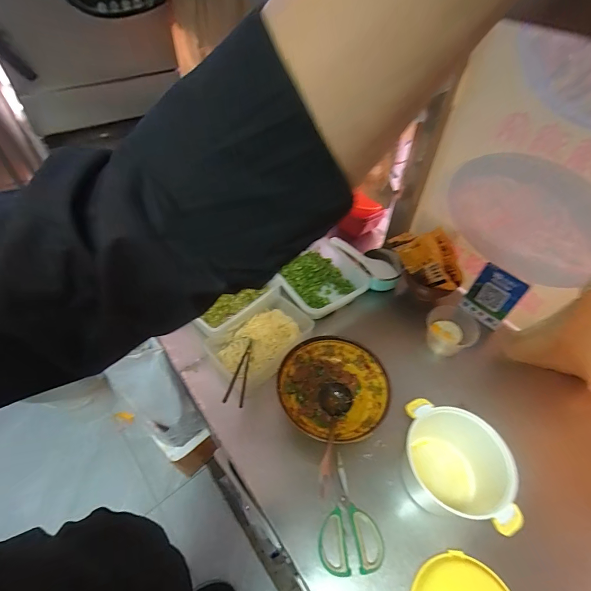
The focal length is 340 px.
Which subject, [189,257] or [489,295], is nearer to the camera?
[189,257]

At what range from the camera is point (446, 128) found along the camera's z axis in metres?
0.803

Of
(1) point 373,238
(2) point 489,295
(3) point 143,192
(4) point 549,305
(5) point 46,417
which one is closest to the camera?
(3) point 143,192

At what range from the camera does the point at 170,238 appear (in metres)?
0.154

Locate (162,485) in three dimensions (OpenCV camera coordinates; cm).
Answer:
(-50.7, 72.4, 130.4)

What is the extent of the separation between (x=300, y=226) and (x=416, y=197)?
899mm

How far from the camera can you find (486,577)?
1.800ft

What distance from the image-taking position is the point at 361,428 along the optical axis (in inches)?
25.95

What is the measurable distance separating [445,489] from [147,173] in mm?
725

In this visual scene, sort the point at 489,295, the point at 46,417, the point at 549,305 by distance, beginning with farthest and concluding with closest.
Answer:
the point at 46,417, the point at 489,295, the point at 549,305

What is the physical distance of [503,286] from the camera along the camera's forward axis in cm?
84.3

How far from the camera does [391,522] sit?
2.000ft

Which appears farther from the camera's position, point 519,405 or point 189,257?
point 519,405

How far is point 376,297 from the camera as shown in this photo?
1017mm

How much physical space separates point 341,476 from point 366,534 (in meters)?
0.098

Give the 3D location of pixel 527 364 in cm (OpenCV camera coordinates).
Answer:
(56.2, 16.7, 83.0)

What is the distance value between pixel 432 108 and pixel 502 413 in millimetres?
738

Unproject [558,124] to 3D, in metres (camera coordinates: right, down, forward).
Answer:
(0.484, -0.315, 0.631)

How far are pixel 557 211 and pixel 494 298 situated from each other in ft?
0.802

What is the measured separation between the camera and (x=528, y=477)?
811 mm

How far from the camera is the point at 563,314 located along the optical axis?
2.298 ft

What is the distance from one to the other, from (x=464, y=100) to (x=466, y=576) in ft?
2.947

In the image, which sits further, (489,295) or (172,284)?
(489,295)
